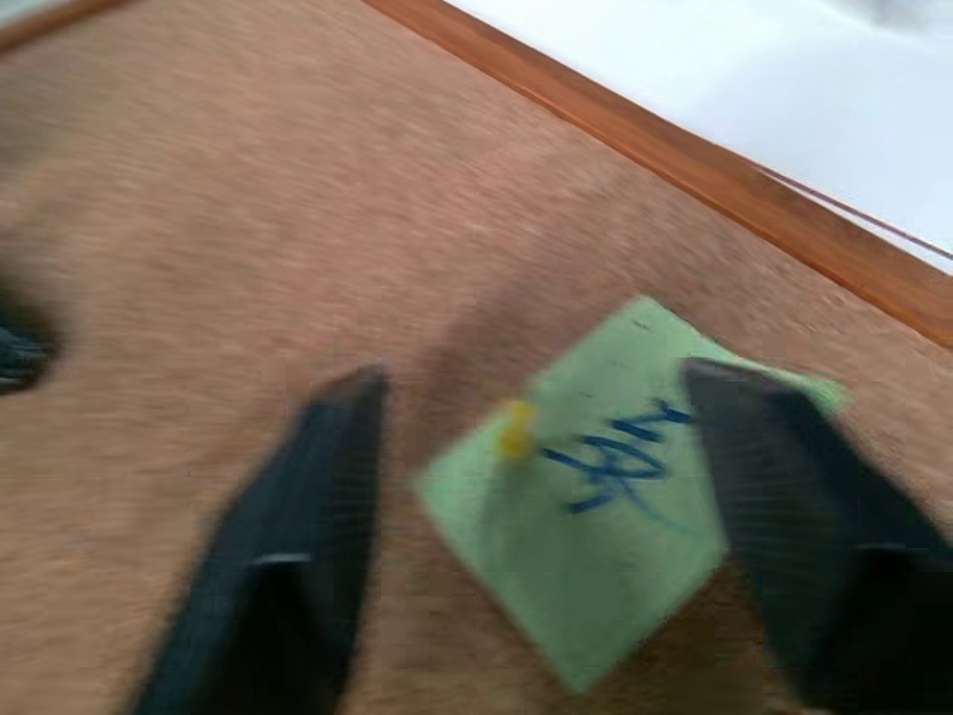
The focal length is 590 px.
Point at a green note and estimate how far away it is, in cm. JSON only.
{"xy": [635, 514], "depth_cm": 10.9}
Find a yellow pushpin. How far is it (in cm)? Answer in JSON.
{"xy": [517, 426], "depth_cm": 12.0}
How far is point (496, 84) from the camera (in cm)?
18.5
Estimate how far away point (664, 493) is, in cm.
11.1
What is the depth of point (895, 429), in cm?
11.5
